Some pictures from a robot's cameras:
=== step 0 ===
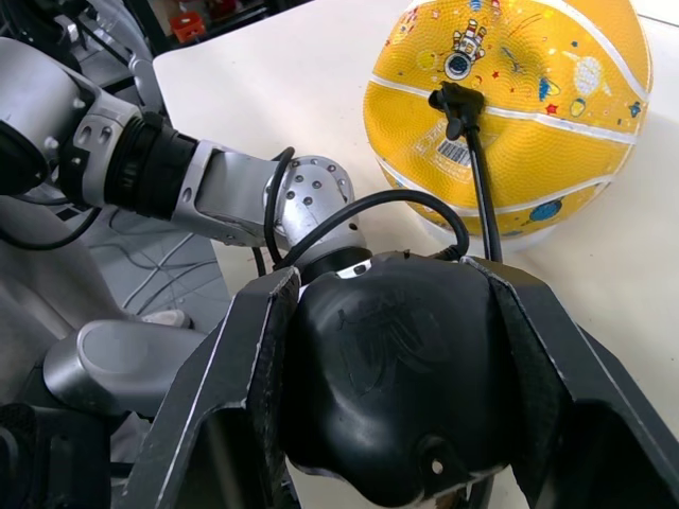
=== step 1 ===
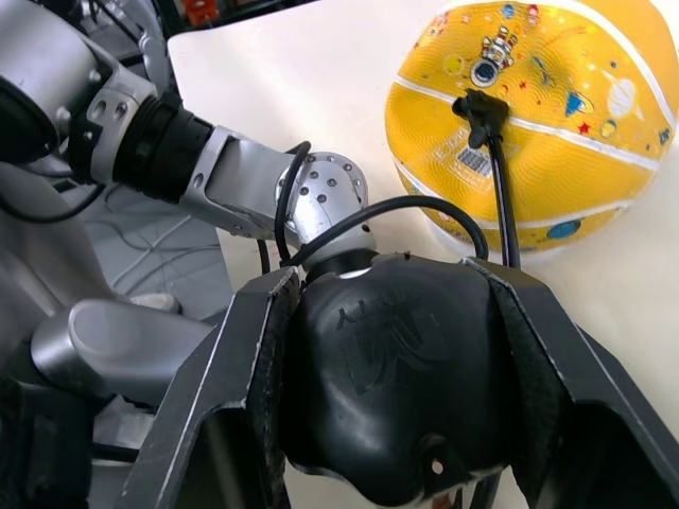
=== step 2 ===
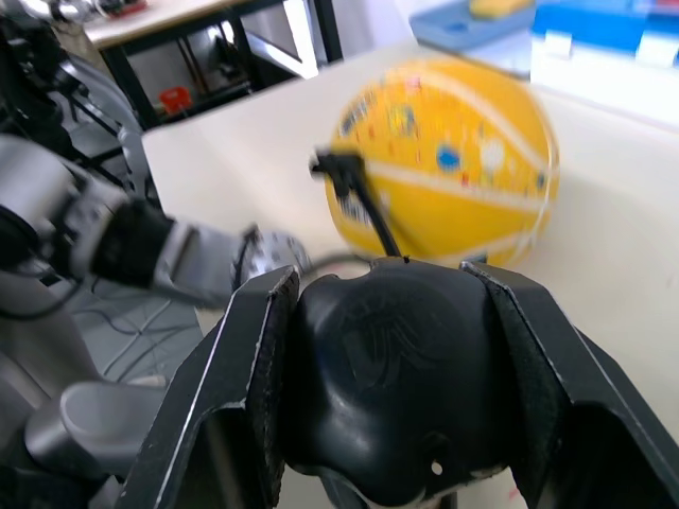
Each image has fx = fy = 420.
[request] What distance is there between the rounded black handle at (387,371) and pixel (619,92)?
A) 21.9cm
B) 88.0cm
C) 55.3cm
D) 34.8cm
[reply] C
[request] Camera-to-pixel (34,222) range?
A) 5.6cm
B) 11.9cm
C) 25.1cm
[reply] C
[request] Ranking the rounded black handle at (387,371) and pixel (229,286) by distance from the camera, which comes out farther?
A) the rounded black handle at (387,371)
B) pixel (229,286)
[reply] B
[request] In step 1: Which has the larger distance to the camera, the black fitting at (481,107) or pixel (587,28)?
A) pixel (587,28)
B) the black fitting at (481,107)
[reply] B
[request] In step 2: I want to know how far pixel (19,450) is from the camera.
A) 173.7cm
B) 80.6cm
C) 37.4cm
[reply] C
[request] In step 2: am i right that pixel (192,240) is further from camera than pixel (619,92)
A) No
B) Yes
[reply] A
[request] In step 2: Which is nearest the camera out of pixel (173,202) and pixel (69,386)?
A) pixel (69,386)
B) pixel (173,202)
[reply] A
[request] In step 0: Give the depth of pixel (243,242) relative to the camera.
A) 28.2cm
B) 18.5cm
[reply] A
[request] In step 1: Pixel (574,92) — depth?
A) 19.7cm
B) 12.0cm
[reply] A
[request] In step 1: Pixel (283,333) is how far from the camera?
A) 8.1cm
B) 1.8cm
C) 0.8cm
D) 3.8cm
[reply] A
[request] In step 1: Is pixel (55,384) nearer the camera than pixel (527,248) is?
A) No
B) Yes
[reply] A
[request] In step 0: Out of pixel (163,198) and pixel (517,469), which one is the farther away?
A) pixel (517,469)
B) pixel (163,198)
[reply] B
